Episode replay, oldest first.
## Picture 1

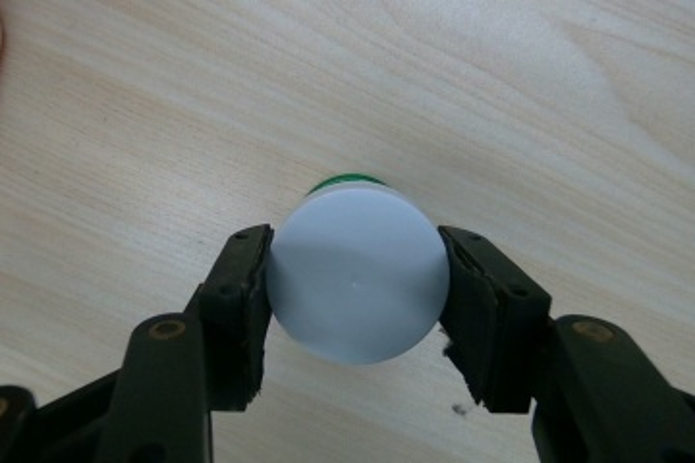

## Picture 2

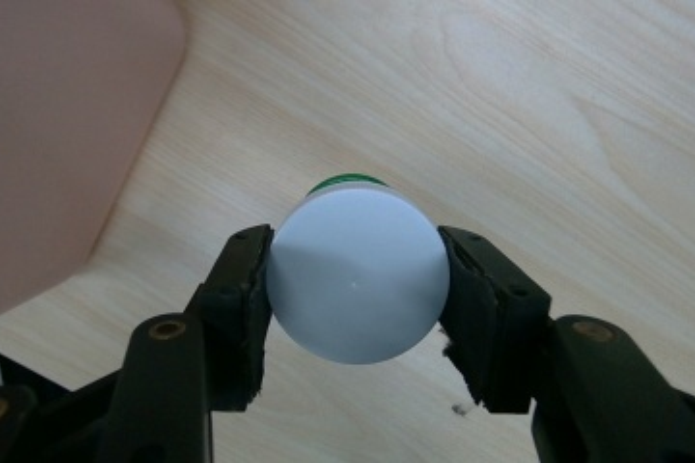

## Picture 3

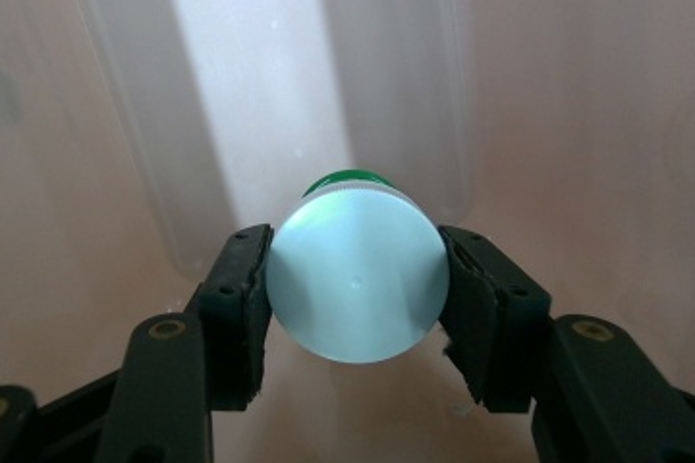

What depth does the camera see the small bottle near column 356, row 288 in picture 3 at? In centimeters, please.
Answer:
9.0 cm.
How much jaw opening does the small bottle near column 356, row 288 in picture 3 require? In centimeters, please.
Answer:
3.9 cm.
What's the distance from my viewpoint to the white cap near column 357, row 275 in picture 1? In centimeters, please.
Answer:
8.8 cm.
